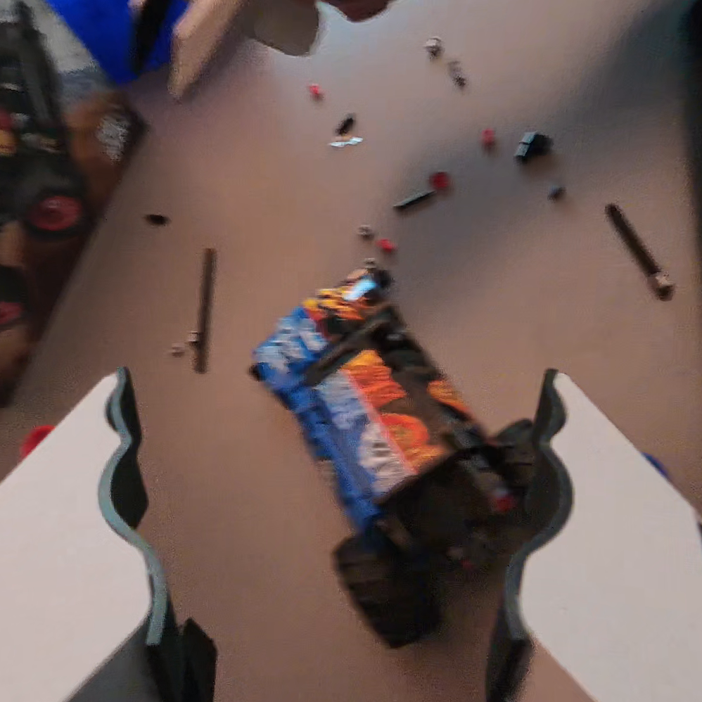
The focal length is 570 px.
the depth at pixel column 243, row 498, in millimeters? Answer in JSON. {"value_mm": 328}
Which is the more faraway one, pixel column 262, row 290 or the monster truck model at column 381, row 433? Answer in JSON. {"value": "pixel column 262, row 290"}
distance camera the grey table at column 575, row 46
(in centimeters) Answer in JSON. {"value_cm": 39.2}
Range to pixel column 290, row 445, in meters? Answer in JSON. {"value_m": 0.334}
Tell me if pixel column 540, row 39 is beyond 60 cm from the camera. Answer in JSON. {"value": false}
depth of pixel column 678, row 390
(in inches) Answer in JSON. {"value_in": 11.1}
